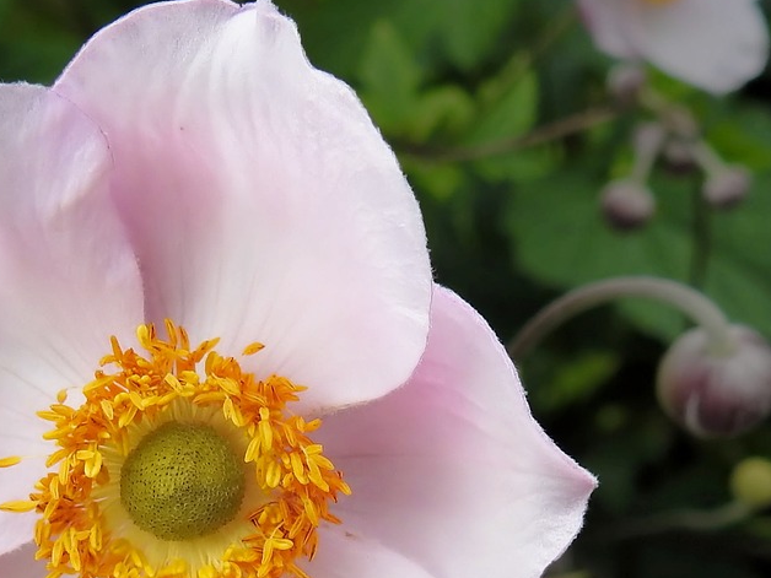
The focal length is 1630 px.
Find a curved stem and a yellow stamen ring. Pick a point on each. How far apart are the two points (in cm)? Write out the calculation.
Curved stem: at (621, 292), depth ≈ 13.0 cm
Yellow stamen ring: at (181, 491), depth ≈ 13.2 cm
Gap in the image plane ≈ 3.9 cm
Depth gap = 13.2 − 13.0 = 0.2 cm
Distance = √(gap in the image plane² + depth gap²) = √(3.9² + 0.2²) = 3.9 cm
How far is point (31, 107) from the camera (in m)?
0.109
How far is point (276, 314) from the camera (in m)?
0.120
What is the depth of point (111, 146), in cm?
11.5
